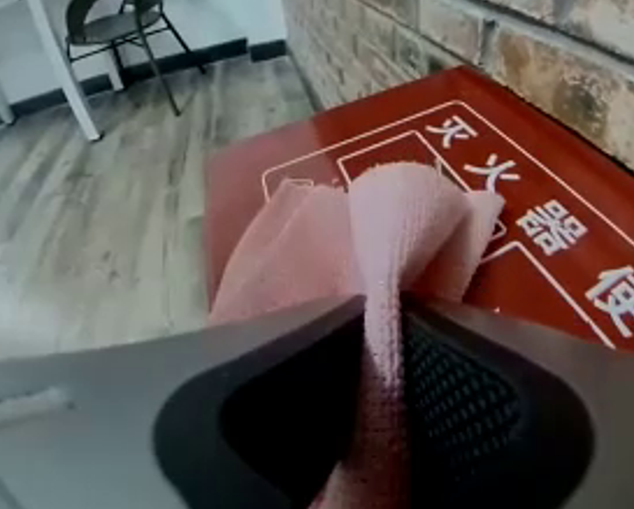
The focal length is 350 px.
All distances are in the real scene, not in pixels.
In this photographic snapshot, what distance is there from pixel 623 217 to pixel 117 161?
57.47 inches

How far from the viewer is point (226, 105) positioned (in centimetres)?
136.7

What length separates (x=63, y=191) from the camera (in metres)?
1.183

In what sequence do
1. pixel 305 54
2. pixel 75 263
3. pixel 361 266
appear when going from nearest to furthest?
pixel 361 266
pixel 75 263
pixel 305 54

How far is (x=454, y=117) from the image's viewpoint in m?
0.176

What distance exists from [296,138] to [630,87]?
0.187 metres

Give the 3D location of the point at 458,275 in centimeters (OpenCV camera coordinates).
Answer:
(5.1, 1.0, 12.5)

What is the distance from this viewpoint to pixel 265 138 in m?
0.210

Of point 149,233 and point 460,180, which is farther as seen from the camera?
point 149,233

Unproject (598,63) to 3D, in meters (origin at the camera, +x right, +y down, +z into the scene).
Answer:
(0.145, -0.089, 0.126)

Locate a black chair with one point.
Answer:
[126, 12]

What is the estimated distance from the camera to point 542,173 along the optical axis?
137 mm

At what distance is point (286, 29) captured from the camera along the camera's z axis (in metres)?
1.421

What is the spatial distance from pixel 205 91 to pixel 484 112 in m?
1.597

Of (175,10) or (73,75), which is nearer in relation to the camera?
(73,75)

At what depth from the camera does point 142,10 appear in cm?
113.3

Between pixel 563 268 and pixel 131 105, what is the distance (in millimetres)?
1864

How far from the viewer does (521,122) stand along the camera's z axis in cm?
16.0
